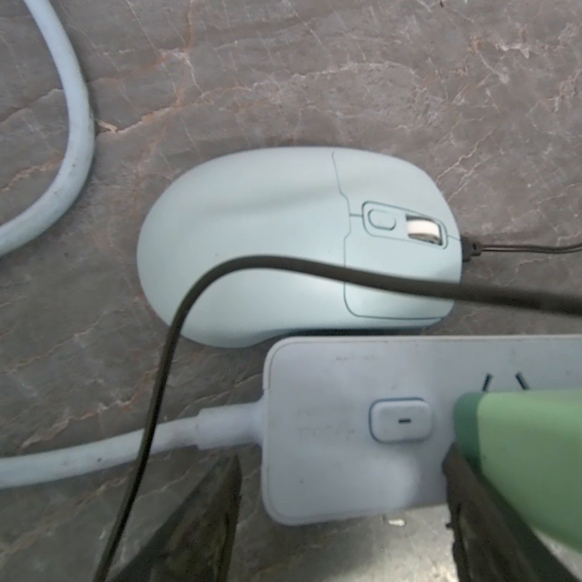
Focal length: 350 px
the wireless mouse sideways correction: Right: 0.1 inches
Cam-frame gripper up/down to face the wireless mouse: Up
